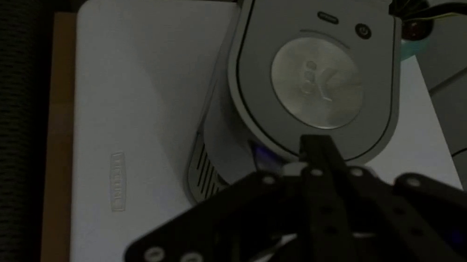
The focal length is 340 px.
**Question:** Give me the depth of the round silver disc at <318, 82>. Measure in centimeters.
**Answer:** 21.0

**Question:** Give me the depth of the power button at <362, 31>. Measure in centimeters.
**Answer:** 23.5

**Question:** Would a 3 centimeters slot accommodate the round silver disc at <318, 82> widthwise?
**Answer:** no

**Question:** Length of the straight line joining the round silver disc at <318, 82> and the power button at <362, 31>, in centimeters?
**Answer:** 5.7

